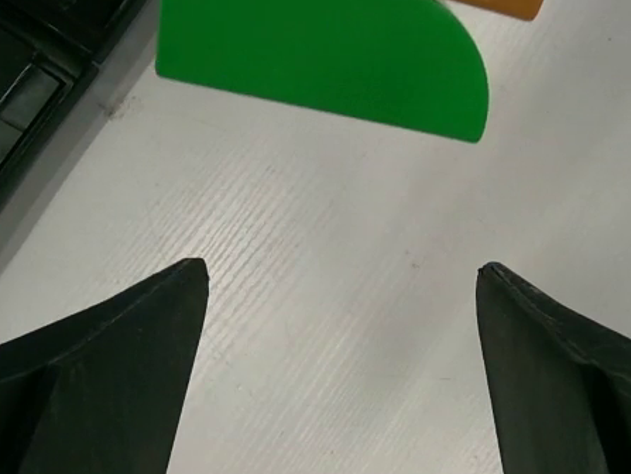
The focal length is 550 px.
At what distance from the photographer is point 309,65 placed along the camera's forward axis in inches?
2.88

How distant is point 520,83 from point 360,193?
0.101 metres

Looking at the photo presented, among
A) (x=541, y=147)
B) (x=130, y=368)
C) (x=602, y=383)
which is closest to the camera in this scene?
(x=602, y=383)

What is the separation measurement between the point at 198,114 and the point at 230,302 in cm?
9.9

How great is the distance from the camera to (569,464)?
0.081 m

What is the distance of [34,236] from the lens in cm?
29.9

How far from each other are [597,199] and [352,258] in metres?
0.128

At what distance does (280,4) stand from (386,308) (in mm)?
223

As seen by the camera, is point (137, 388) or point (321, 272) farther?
point (321, 272)

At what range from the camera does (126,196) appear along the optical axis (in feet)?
0.967

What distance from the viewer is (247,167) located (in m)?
0.289

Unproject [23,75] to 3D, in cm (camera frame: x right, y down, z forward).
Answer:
(-13.4, -7.4, 25.8)

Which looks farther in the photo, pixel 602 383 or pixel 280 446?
pixel 280 446

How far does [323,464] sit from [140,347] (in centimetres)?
19.5

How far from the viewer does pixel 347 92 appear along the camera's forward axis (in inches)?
2.96

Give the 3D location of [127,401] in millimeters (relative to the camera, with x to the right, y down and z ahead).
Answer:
(-34, 30, 105)

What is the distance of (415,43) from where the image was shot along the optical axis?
7.1 cm

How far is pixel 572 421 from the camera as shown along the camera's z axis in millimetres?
79

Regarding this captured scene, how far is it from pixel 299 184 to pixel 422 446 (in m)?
0.145

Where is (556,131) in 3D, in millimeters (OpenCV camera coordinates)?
(124, -54, 272)

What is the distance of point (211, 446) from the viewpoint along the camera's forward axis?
28.5 centimetres

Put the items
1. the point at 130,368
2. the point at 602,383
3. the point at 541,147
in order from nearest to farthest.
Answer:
the point at 602,383, the point at 130,368, the point at 541,147

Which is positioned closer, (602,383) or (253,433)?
(602,383)
